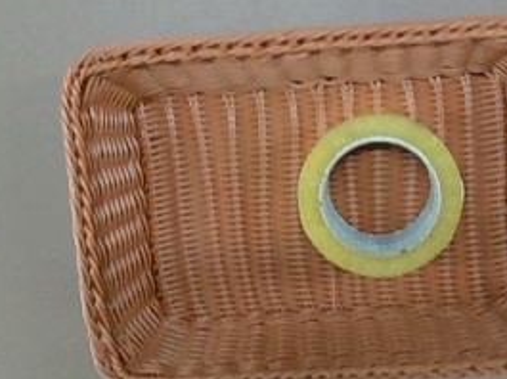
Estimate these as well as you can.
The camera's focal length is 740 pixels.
Q1. Which is less likely to get stuck when fed through a small hole, the brown basket at x=190, y=136 or the tape?
[A] the tape
[B] the brown basket
A1. A

Q2. Suppose a drawer is sized exactly for the brown basket at x=190, y=136. Could the tape go in it?
[A] no
[B] yes
A2. B

